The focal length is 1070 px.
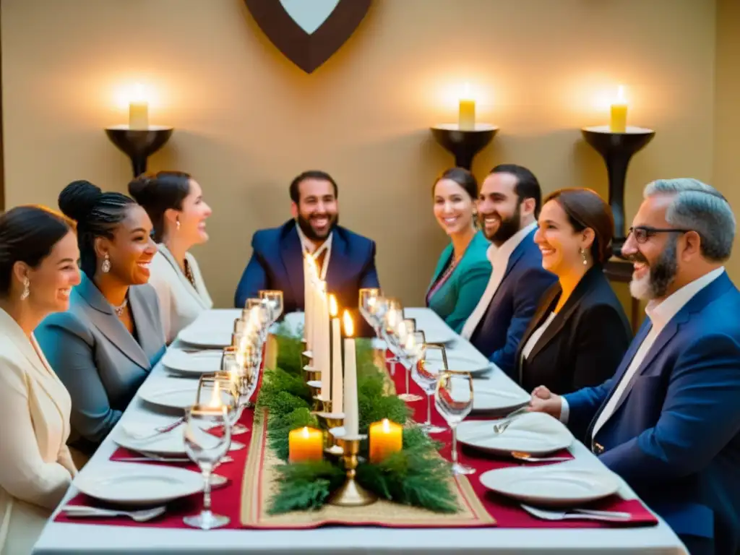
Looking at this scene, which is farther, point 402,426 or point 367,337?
point 367,337

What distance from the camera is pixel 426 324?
4.12 metres

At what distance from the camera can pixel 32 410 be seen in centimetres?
226

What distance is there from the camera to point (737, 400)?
7.48ft

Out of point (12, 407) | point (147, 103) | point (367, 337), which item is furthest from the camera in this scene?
point (147, 103)

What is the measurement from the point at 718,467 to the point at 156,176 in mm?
3049

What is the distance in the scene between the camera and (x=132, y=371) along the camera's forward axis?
3.08m

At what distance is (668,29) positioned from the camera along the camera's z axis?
5672 mm

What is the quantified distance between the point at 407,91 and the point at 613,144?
43.9 inches

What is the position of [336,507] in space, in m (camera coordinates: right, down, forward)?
(-0.06, 0.40, 1.86)

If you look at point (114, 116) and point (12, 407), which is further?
point (114, 116)

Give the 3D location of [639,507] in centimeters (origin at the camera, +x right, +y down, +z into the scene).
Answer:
(47, 40, 188)

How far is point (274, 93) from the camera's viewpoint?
5.67m

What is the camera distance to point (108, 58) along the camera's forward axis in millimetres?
5590

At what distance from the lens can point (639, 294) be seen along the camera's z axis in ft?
8.50

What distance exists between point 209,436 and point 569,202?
1912mm

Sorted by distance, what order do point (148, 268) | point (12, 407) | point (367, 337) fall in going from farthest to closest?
point (367, 337)
point (148, 268)
point (12, 407)

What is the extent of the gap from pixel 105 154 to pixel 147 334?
2.46 m

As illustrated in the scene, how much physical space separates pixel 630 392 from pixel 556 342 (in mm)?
720

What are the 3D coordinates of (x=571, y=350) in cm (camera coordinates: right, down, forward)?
(61, 22, 323)

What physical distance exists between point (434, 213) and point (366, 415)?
10.3 ft

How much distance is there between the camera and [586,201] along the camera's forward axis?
11.1ft

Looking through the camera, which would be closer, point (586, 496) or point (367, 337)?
point (586, 496)
